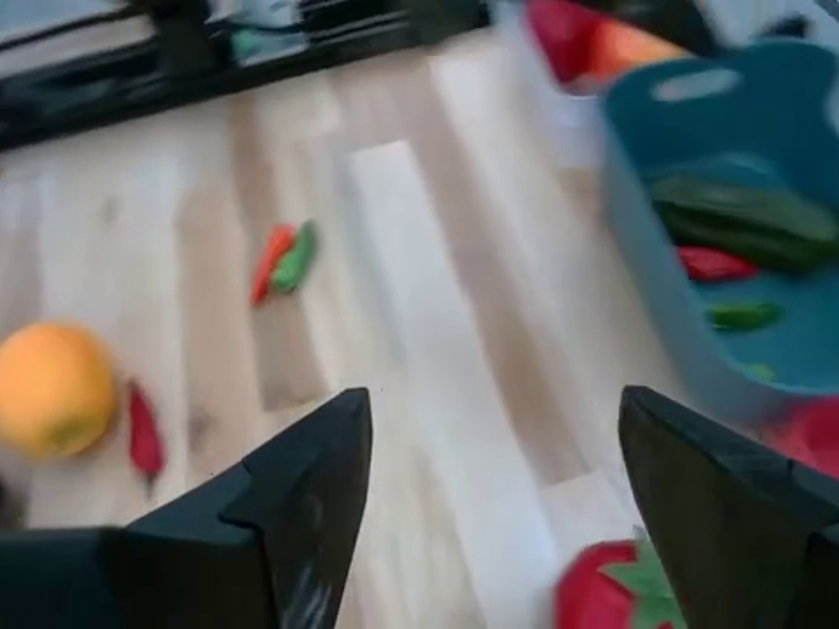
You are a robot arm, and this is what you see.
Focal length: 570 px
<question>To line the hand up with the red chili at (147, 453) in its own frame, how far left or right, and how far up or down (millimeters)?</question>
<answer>It's 173 mm left and 121 mm down in the gripper's frame.</answer>
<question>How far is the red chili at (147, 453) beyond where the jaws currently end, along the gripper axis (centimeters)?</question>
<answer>Looks like 16.5 cm.</answer>
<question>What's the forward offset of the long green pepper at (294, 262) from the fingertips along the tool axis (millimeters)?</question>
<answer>About 252 mm, forward only.</answer>
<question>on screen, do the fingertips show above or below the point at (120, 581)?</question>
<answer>The fingertips appear above the point at (120, 581) in the 2D image.</answer>
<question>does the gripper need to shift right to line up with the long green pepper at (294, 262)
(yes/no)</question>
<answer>No.</answer>
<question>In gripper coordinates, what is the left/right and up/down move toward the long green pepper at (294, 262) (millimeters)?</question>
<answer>You'd move 107 mm left and 38 mm down.</answer>
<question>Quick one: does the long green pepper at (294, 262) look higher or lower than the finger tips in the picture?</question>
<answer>In the picture, the long green pepper at (294, 262) appears higher than the finger tips.</answer>
